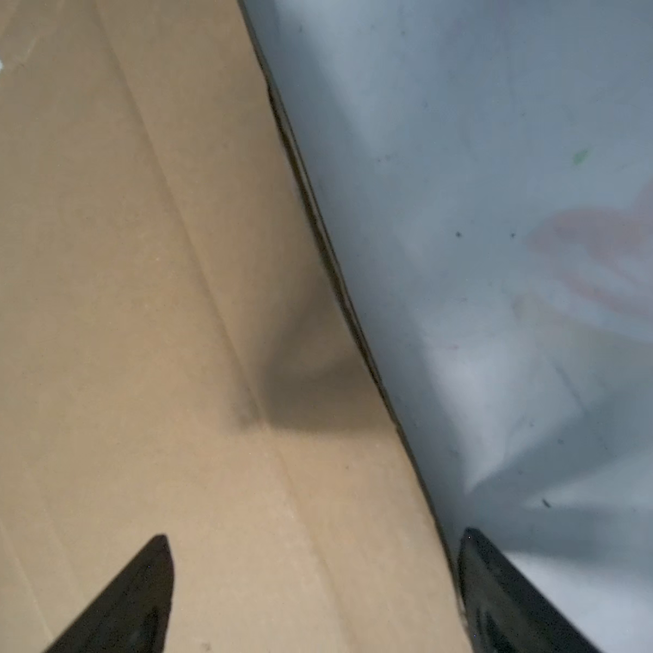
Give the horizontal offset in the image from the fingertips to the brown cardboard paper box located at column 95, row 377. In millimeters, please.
left: 89 mm

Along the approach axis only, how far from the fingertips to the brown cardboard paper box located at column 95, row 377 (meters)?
approximately 0.073 m

